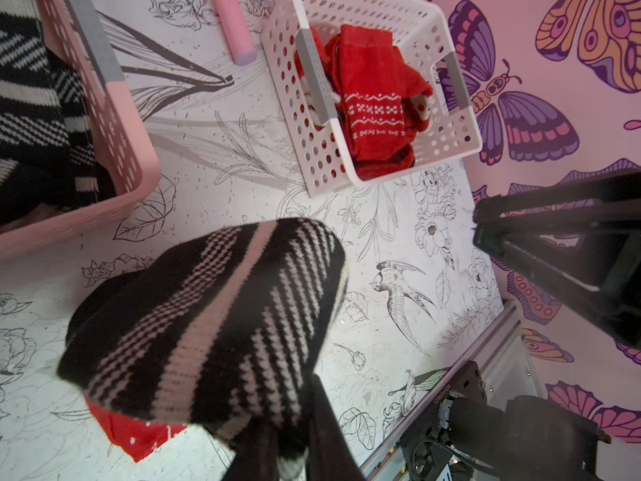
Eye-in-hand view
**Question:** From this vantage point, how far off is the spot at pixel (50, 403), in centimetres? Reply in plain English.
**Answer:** The depth of the spot at pixel (50, 403) is 16.6 cm.

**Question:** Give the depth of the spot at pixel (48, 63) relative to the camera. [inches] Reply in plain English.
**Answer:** The spot at pixel (48, 63) is at a depth of 6.0 in.

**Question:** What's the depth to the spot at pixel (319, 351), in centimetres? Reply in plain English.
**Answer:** The spot at pixel (319, 351) is at a depth of 8.7 cm.

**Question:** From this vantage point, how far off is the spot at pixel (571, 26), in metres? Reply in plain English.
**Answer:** From the lens, the spot at pixel (571, 26) is about 0.448 m away.

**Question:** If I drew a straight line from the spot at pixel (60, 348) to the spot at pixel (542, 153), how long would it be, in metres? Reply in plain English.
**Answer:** The spot at pixel (60, 348) and the spot at pixel (542, 153) sit about 0.700 m from each other.

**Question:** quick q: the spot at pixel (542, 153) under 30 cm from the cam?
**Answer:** no

